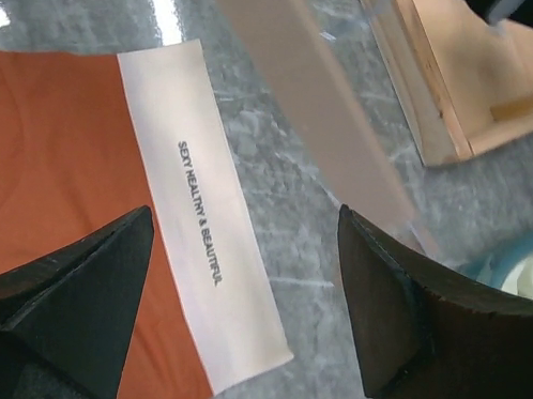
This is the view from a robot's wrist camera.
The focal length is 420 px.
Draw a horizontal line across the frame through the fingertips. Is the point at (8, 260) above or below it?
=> below
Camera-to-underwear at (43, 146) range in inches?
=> 13.3 in
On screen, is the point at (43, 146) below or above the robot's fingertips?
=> above
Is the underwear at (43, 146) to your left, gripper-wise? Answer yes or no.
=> yes
